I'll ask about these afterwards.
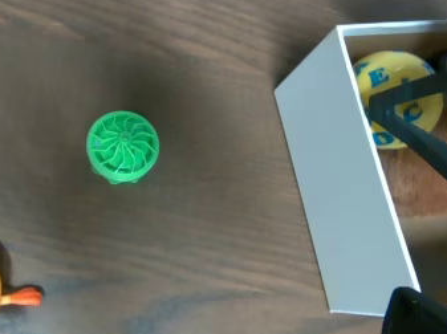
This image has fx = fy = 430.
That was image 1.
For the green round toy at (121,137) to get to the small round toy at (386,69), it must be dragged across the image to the right.
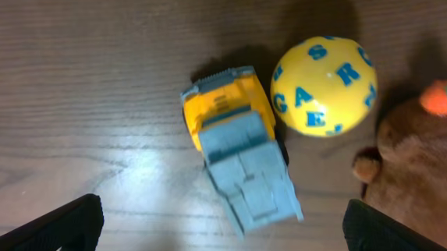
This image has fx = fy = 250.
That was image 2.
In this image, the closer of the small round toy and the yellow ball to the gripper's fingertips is the yellow ball.
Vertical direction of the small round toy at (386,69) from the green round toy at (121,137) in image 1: up
